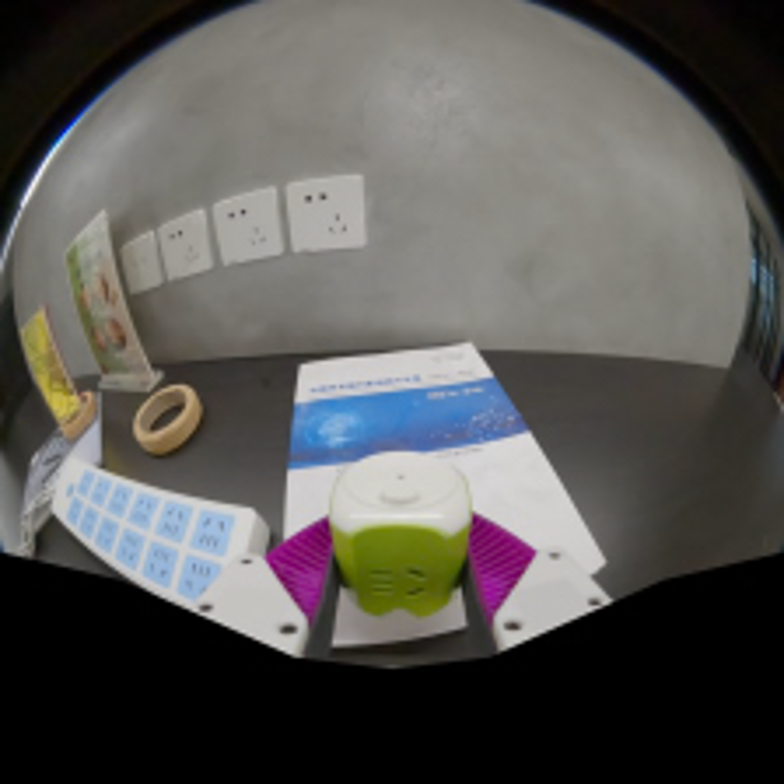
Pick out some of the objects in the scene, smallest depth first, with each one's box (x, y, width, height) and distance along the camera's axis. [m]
1. tan tape roll: [133, 385, 70, 70], 0.285 m
2. white wall socket: [287, 175, 81, 77], 0.294 m
3. blue and white booklet: [284, 343, 322, 305], 0.295 m
4. white wall socket: [214, 189, 70, 77], 0.295 m
5. white wall socket: [158, 210, 56, 70], 0.297 m

